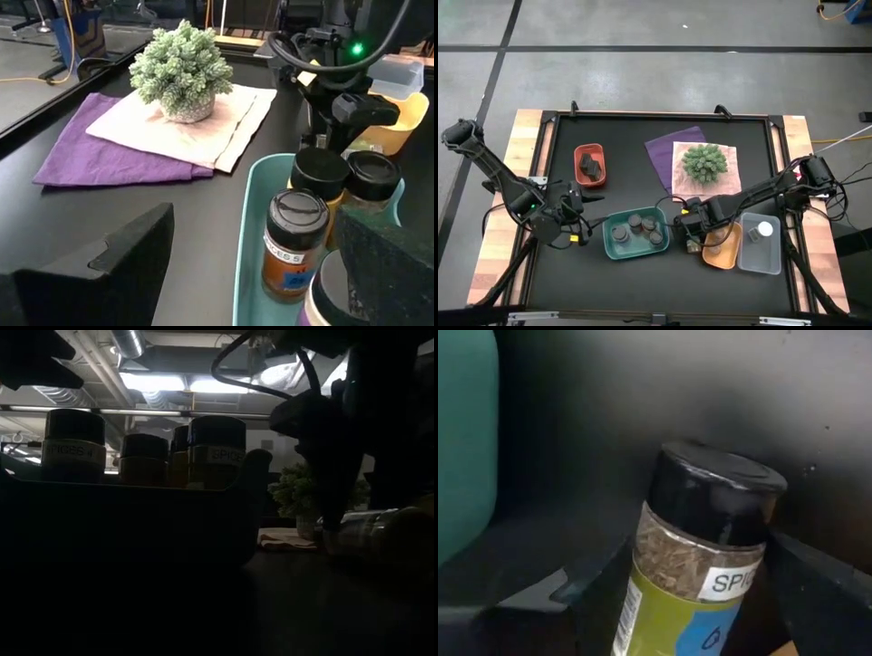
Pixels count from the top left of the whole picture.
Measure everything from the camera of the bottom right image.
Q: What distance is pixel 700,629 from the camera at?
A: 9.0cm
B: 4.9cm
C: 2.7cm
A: A: 9.0cm
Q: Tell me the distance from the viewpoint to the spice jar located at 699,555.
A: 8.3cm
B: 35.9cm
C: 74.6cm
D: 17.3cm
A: A: 8.3cm
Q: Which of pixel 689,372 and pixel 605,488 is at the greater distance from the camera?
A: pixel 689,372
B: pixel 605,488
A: B: pixel 605,488
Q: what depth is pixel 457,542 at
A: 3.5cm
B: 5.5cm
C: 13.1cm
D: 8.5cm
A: C: 13.1cm
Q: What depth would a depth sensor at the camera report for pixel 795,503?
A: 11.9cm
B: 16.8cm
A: A: 11.9cm
